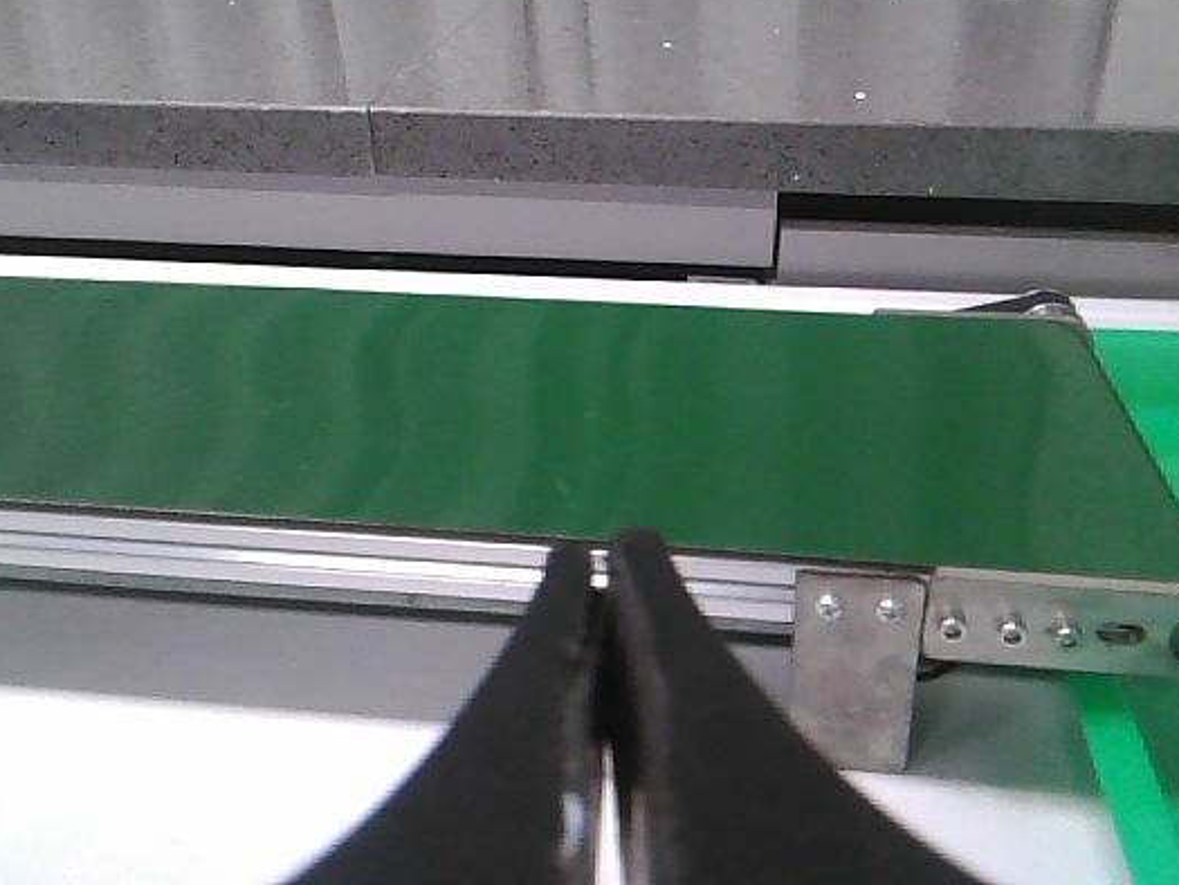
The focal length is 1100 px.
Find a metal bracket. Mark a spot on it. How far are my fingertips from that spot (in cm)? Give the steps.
Where the fingertips would meet: pixel (623, 623), depth ≈ 11.7 cm
Metal bracket: pixel (858, 621), depth ≈ 29.9 cm
Forward = object depth − fingertip depth = 29.9 − 11.7 = 18.2 cm
Right of the fingertips ≈ 6.8 cm
Down from the fingertips ≈ 4.9 cm
Distance = √(forward² + right² + down²) = √(18.2² + 6.8² + 4.9²) = 20.0 cm
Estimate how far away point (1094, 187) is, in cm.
56.3
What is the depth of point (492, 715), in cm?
8.0
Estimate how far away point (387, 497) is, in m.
0.326
